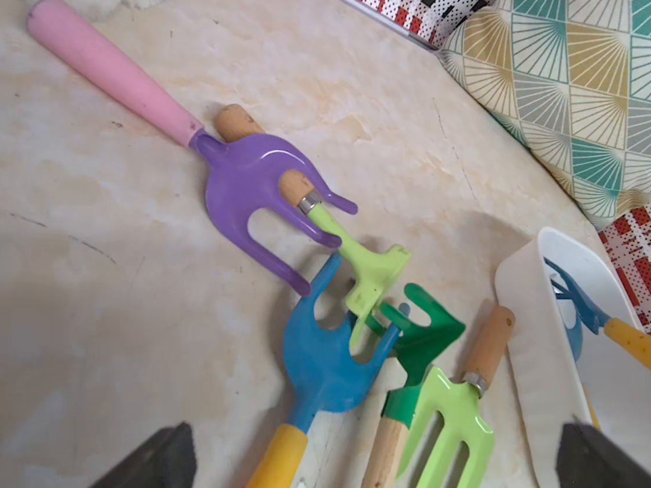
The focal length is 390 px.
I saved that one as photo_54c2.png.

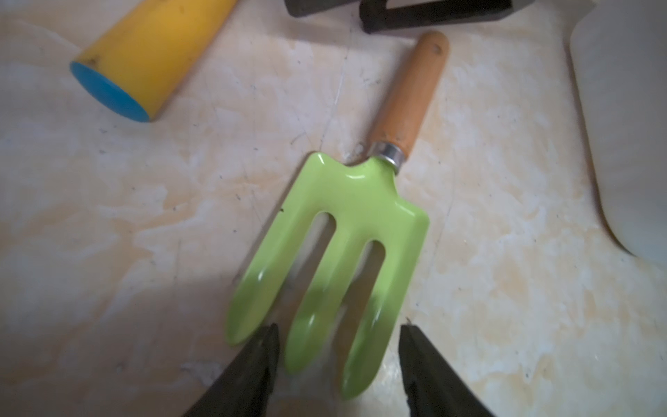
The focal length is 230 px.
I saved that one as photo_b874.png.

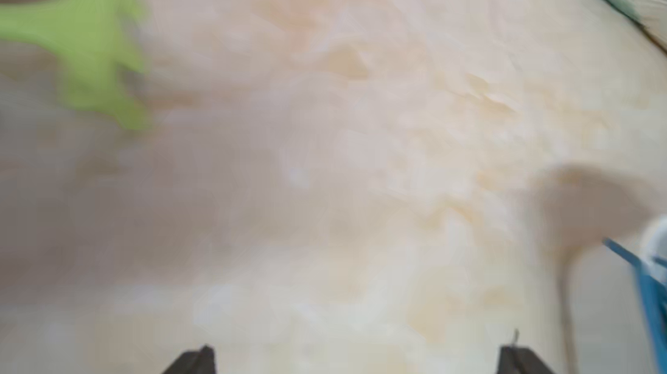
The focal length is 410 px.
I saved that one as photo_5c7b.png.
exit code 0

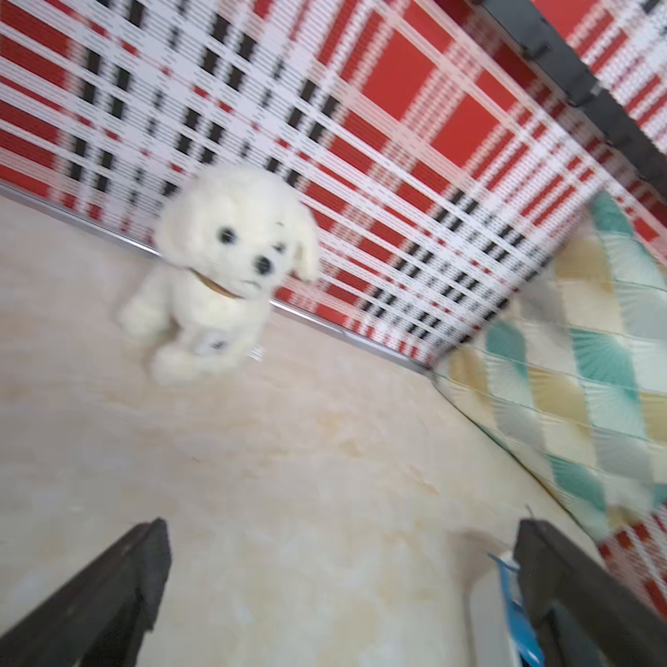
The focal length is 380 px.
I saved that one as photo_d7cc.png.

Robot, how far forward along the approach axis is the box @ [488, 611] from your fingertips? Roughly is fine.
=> 16 cm
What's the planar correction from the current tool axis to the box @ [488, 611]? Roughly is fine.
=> right: 16 cm and down: 34 cm
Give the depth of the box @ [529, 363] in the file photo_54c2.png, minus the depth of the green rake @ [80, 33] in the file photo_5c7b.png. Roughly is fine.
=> 17 cm
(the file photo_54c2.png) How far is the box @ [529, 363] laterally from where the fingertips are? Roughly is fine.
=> right: 14 cm
